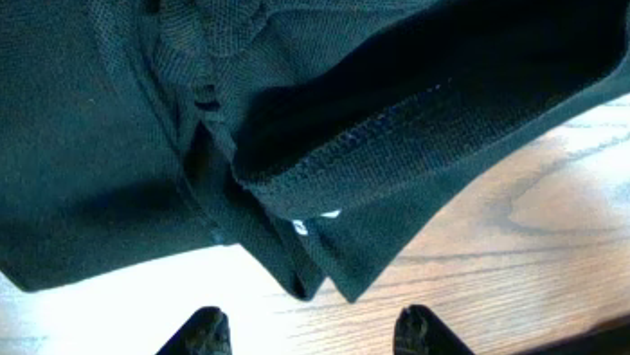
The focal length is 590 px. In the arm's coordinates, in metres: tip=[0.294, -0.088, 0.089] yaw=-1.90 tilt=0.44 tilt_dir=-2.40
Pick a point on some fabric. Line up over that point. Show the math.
Fabric: at (207, 22)
Going straight down, the gripper lands at: (196, 85)
Gap right in the image ≈ 0.004 m
Gap up in the image ≈ 0.020 m
Image right, in the arm's axes = (cos(yaw), sin(yaw)) = (cos(-1.90), sin(-1.90)) = (-0.323, -0.946)
Image up, in the arm's axes = (-sin(yaw), cos(yaw)) = (0.946, -0.323)
Move = gap right * image right + gap up * image up = 0.004 * (-0.323, -0.946) + 0.020 * (0.946, -0.323) = (0.018, -0.010) m
Target = tip + move = (0.294, -0.088) + (0.018, -0.010) = (0.312, -0.098) m
Length of the move = sqrt(0.018^2 + (-0.010)^2) = 0.021 m
Lined up already (within 0.02 m)? 0.021 >= 0.02, so no
